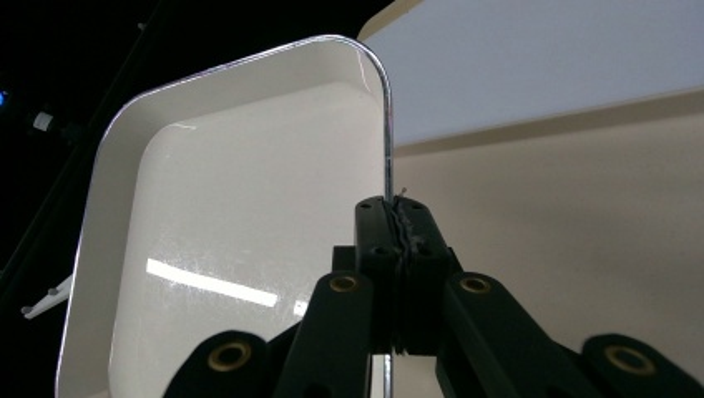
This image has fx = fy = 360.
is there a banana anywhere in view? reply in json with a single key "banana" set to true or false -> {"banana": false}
Tell me how far it is between pixel (x=190, y=136) and the dish @ (x=224, y=224). Give it in mm. Digits only. -> 73
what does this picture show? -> a black two-fingered gripper is closed around the rim of a shiny white tray with rounded corners, with a plain beige surface to the right.
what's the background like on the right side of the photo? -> it's a plain beige surface with a pale bluish-grey area above it.
Work out how far pixel (x=190, y=136) is from the camera's viewpoint. Give it in mm. Digits only. -> 232
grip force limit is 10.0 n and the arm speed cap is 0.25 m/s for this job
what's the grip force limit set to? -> the grip force limit is 10.0 n.
what depth is the dish @ (x=224, y=224) at
Give it in mm. Digits only. -> 197
